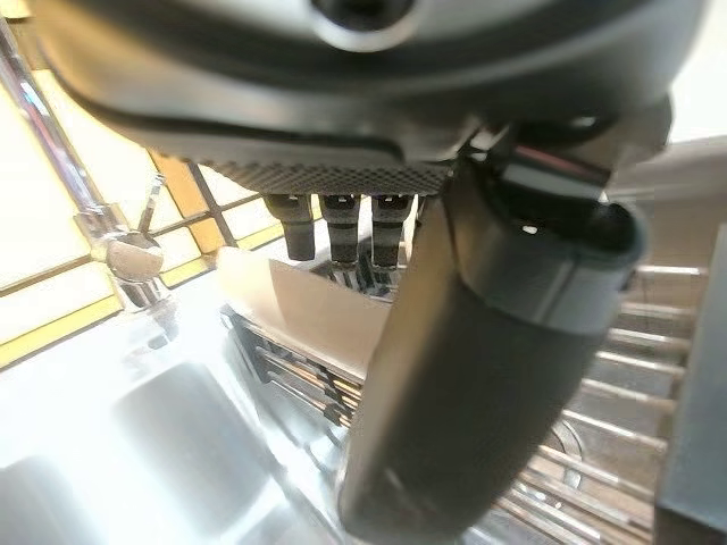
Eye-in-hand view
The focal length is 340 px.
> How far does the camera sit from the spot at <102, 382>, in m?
The camera is 0.311 metres from the spot at <102, 382>.
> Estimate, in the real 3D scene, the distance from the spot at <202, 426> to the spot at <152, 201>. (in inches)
About 9.0 inches.
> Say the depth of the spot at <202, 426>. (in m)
About 0.367 metres.
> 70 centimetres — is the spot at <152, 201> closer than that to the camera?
Yep.
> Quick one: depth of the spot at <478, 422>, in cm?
Maybe 6.3 centimetres.
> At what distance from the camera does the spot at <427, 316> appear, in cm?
Roughly 6.0 centimetres from the viewpoint.
